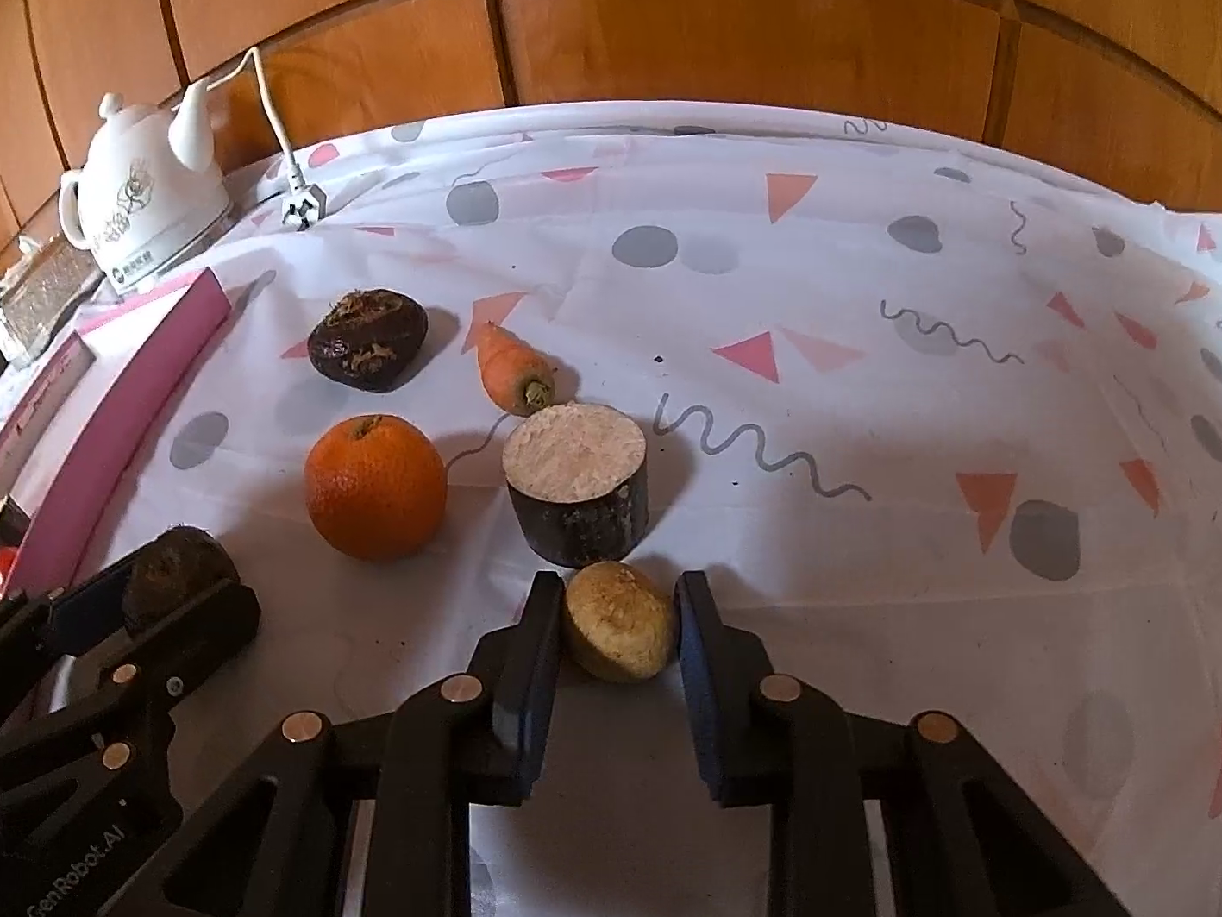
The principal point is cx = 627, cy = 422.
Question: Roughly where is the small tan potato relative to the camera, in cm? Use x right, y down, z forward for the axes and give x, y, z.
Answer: (0.1, 3.5, 10.1)

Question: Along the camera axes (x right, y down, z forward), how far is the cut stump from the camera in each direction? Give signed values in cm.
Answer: (-0.9, 0.8, 11.9)

